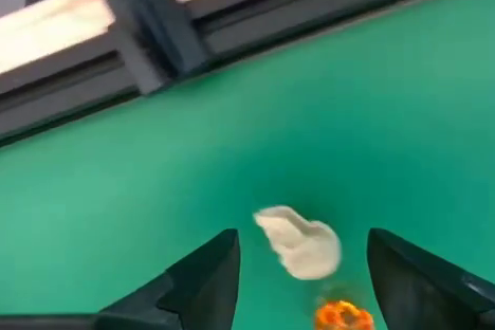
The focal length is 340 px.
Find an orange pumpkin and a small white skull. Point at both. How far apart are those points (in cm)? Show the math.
Orange pumpkin: at (342, 325), depth ≈ 12.4 cm
Small white skull: at (298, 243), depth ≈ 11.5 cm
Offset in the image plane ≈ 3.5 cm
Depth offset = 12.4 − 11.5 = 0.9 cm
Total distance = √(offset in the image plane² + depth offset²) = √(3.5² + 0.9²) = 3.6 cm
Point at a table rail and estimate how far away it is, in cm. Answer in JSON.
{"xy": [159, 35], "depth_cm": 9.0}
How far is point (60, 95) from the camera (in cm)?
9.6
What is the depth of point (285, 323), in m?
0.127
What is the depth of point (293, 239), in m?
0.115
